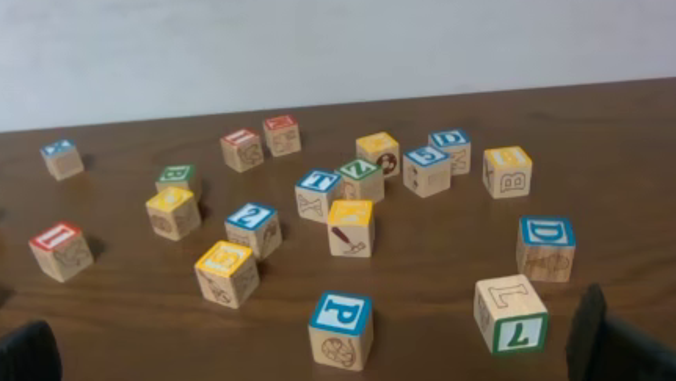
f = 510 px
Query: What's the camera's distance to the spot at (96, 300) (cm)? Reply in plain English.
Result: The range from the camera to the spot at (96, 300) is 36.1 centimetres.
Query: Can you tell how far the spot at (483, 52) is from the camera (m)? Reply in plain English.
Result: The distance from the camera to the spot at (483, 52) is 0.590 metres.
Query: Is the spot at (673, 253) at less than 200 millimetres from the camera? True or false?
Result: False
